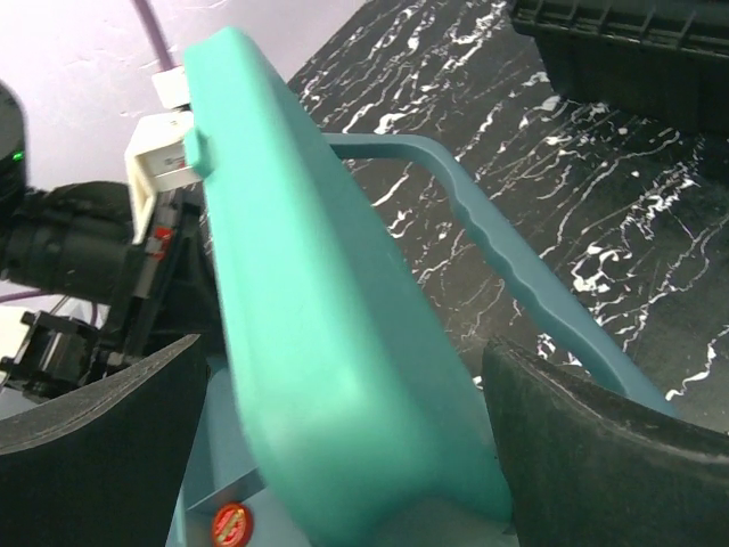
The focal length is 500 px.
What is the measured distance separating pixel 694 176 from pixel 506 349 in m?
0.332

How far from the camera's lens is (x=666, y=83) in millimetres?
359

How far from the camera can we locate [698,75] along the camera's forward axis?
1.082 ft

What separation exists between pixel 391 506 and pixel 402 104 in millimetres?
558

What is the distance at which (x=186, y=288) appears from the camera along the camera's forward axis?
29.4 centimetres

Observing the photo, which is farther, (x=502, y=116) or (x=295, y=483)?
(x=502, y=116)

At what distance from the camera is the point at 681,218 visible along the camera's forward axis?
1.178ft

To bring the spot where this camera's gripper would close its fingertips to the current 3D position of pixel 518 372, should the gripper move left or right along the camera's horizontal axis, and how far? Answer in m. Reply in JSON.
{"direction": "right", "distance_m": 0.042}

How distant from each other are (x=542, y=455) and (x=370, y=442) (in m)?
0.038

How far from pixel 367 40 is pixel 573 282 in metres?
0.498

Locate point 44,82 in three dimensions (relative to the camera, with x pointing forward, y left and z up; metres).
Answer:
(0.615, 0.409, 0.244)

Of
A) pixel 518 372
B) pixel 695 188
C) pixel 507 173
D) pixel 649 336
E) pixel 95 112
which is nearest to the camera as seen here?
pixel 518 372

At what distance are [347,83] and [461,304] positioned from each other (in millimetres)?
398

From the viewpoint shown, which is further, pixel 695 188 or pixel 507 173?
pixel 507 173

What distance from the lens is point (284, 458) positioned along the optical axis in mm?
89

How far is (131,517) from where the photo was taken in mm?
95

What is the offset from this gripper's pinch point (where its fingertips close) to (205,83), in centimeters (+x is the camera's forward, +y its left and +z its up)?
(2.9, 5.1, 9.0)

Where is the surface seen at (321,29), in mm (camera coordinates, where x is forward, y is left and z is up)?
(770, 67, 381)

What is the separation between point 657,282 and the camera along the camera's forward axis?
1.133 ft

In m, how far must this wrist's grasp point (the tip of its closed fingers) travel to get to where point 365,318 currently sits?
0.044

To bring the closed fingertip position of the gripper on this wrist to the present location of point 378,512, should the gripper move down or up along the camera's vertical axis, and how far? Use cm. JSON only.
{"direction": "down", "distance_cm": 2.3}

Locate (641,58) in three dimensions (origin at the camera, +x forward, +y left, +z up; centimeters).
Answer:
(35.0, -19.4, 15.0)

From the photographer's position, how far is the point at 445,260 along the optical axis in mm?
444

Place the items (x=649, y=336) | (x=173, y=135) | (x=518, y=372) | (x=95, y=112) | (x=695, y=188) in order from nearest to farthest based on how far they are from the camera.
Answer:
(x=518, y=372)
(x=173, y=135)
(x=649, y=336)
(x=695, y=188)
(x=95, y=112)

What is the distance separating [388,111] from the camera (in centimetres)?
59.8

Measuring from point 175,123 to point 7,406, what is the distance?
68.1 cm

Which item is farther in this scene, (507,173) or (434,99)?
(434,99)
